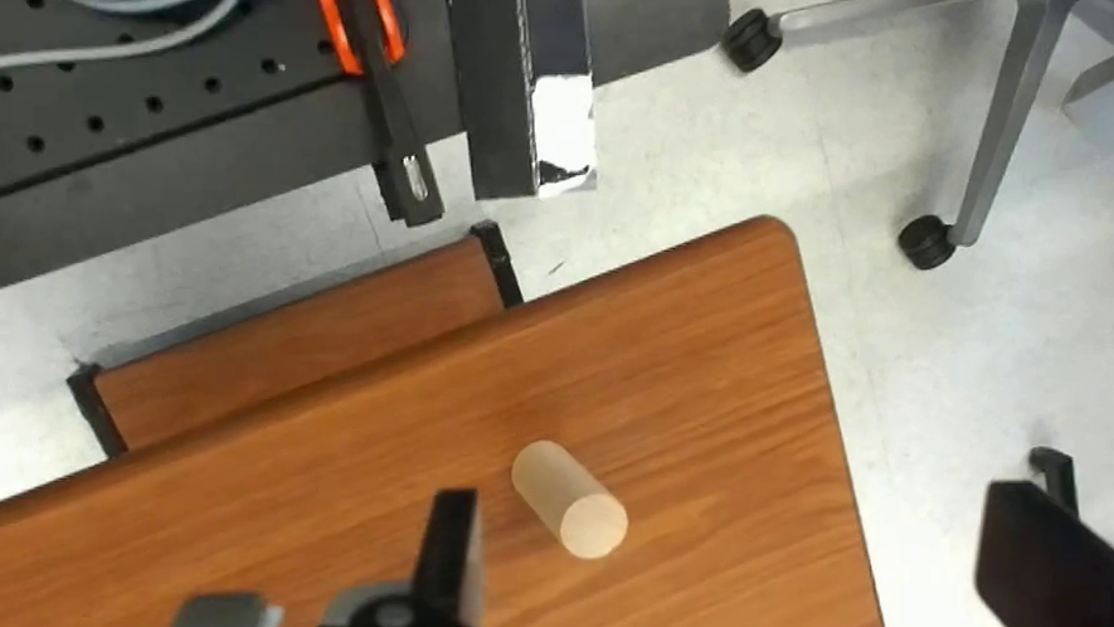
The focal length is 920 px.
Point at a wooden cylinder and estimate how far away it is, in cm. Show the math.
Location: (580, 510)
Opposite edges: (545, 522), (592, 476)
Size in the image = √((592 − 545)² + (522 − 476)²) = 66 px
Physical size ≈ 3.0 cm
Distance = focal length × physical size / size in the image = 920 × 3.0 / 66 = 41.8 cm
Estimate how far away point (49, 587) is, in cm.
41.3
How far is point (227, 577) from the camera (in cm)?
43.2
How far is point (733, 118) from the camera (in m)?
1.195
